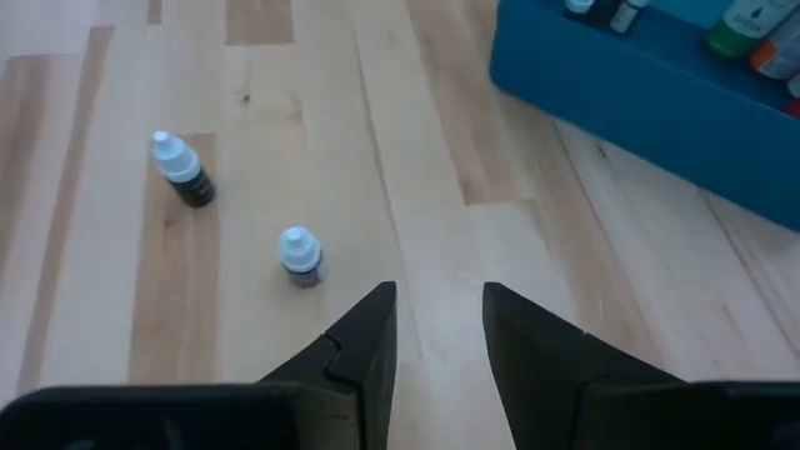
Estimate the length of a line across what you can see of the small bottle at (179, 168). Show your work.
Real size ≈ 1.7 cm
Opposite edges: (165, 176), (198, 159)
Size in pixels = √((198 − 165)² + (176 − 159)²) = 37 px
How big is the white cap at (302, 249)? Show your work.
Real size ≈ 1.7 cm
Opposite edges: (280, 249), (320, 249)
Size in pixels = 320 − 280 = 40 px
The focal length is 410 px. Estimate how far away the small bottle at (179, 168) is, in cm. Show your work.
Depth = focal length × real size ÷ size in pixels = 410 × 1.7 ÷ 37 = 18.8 cm
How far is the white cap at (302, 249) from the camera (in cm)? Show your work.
Depth = focal length × real size ÷ size in pixels = 410 × 1.7 ÷ 40 = 17.4 cm
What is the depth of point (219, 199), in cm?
22.5
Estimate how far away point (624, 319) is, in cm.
21.6
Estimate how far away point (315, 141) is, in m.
0.249
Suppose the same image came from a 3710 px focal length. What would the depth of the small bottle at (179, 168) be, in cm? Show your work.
Depth = focal length × real size ÷ size in pixels = 3710 × 1.7 ÷ 37 = 170.5 cm
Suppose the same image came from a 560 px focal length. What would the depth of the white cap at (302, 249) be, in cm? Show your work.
Depth = focal length × real size ÷ size in pixels = 560 × 1.7 ÷ 40 = 23.8 cm
